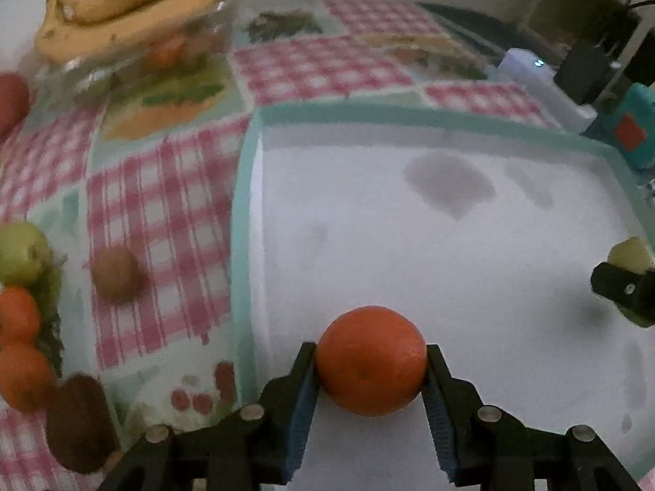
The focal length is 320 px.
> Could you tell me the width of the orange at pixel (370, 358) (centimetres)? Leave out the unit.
3.8
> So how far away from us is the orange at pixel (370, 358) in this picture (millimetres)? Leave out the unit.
99
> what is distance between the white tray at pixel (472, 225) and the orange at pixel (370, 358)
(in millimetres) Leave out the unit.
110
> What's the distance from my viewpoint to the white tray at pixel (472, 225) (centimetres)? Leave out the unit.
17.6
